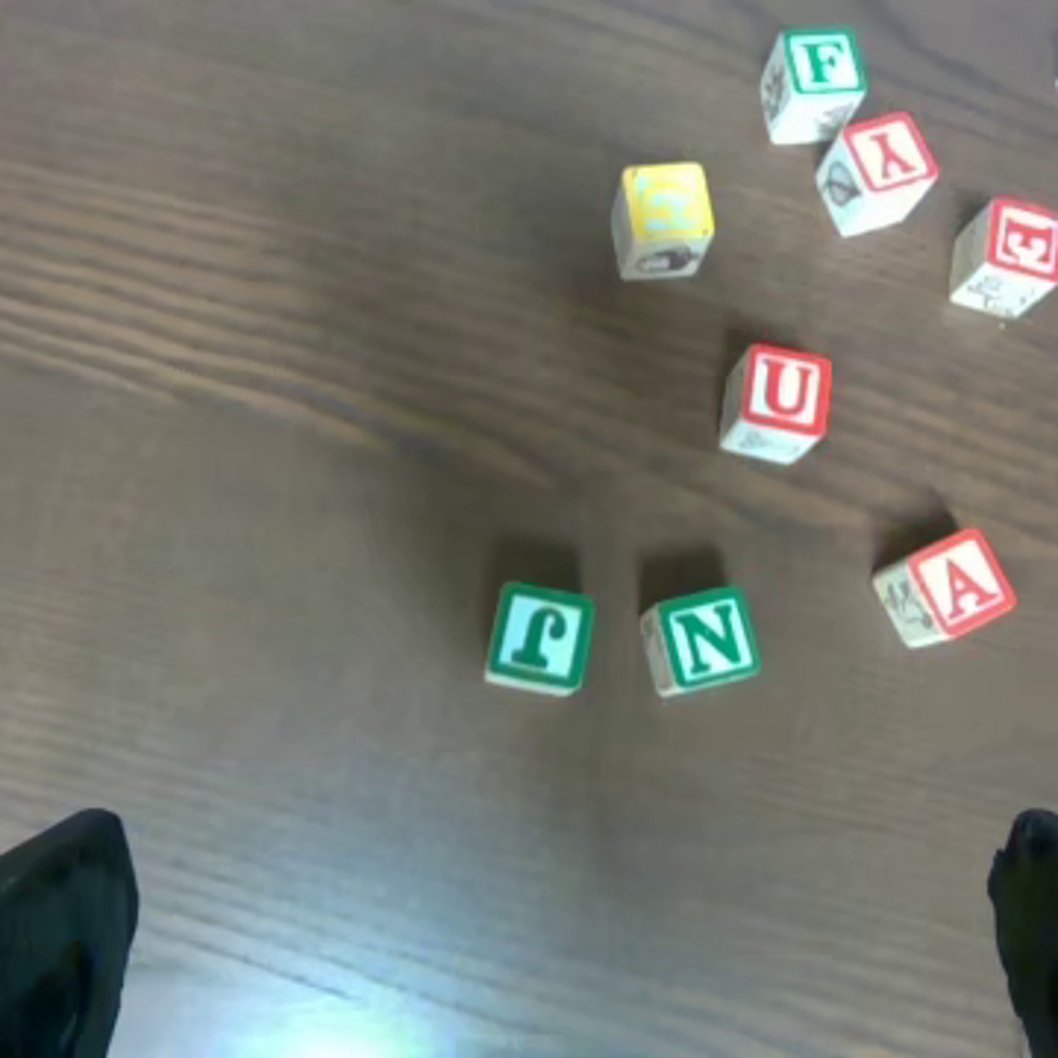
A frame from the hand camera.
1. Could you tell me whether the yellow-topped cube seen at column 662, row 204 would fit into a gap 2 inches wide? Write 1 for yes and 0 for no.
1
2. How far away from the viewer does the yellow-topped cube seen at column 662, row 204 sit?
346 millimetres
